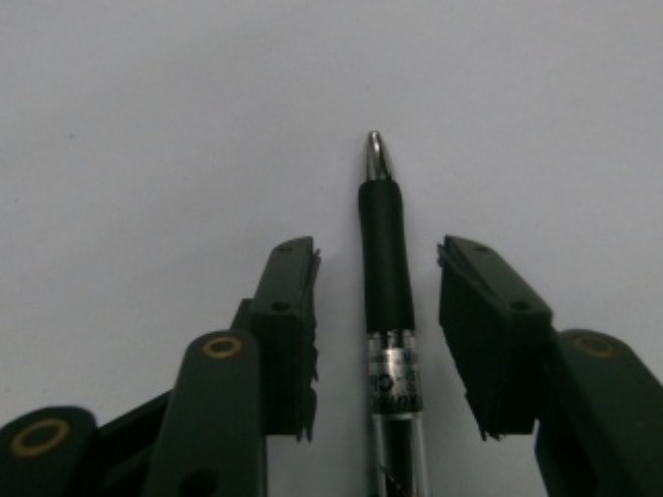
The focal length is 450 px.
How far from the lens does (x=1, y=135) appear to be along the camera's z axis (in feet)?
0.432

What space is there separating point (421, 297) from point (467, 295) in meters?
0.037

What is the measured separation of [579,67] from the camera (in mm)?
139

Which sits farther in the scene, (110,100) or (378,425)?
(110,100)

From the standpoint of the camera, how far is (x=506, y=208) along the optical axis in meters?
0.126

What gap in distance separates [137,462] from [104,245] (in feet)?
0.253

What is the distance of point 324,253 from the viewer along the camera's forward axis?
0.400 ft

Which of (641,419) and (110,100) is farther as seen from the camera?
(110,100)

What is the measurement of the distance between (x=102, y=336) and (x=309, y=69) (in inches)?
3.81

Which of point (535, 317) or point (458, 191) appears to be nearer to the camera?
point (535, 317)

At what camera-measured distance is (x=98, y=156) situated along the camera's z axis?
5.11 inches

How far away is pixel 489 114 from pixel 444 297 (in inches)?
2.52

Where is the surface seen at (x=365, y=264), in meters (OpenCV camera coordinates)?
(0.009, 0.004, 0.113)

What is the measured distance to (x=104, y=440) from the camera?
6.1 cm

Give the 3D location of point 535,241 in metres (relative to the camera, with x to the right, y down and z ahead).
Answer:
(0.056, -0.002, 0.123)

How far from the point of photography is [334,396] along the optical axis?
11.2 centimetres

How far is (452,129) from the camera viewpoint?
133mm

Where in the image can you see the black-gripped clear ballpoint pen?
(386, 272)
